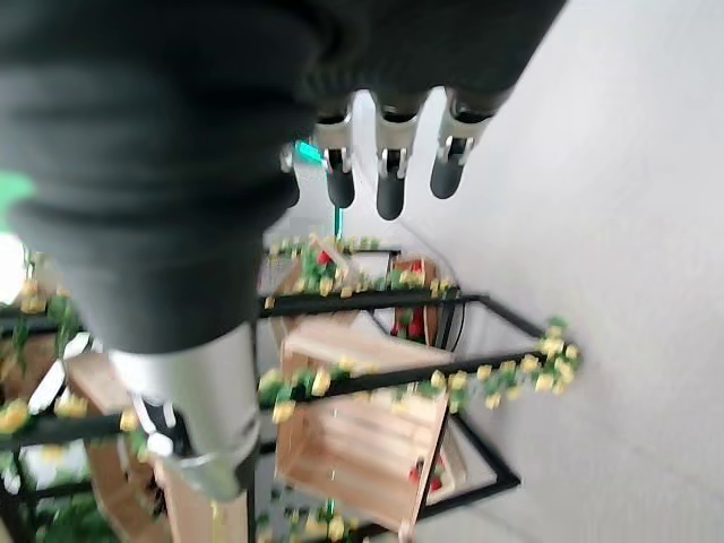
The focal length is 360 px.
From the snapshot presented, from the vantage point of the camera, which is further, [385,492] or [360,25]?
[385,492]

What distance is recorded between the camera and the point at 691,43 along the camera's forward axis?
561 mm

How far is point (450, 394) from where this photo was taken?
2.236 ft

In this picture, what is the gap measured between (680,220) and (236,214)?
0.801m

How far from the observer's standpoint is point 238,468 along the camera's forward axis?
82mm

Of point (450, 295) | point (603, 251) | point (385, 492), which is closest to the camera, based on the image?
point (603, 251)

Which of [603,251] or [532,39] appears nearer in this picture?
[532,39]

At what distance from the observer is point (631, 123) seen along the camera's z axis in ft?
2.167

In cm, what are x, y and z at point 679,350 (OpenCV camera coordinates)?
(56.9, 10.4, 60.7)

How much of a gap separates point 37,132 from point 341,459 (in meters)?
1.053

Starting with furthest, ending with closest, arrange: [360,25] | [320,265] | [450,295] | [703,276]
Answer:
[320,265] → [450,295] → [703,276] → [360,25]

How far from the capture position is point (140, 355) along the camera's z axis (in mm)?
61

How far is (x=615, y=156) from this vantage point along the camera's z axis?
2.267ft

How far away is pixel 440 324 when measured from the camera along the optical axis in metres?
1.218

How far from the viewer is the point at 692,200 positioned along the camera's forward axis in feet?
1.903

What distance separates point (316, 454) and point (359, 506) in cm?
17.4

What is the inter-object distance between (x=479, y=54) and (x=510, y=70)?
0.013 meters

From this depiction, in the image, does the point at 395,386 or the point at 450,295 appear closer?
the point at 395,386

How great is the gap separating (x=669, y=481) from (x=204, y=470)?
865 millimetres

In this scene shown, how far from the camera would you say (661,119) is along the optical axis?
0.614 m

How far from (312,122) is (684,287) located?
785mm

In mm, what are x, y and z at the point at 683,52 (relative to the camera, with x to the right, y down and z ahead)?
(556, -389, 572)

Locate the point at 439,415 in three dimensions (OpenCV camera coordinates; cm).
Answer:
(18.7, 25.3, 71.3)
